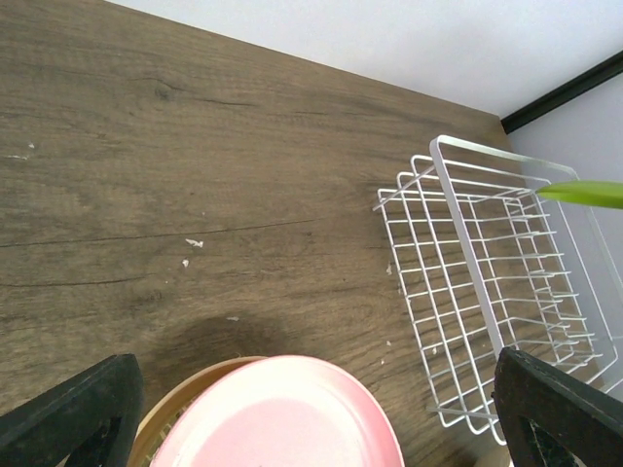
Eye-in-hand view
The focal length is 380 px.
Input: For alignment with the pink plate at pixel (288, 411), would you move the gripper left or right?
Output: left
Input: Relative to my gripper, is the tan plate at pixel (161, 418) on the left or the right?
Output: left
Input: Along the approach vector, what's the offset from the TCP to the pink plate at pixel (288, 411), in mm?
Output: 132
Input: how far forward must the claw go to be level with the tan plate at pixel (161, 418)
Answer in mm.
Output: 96
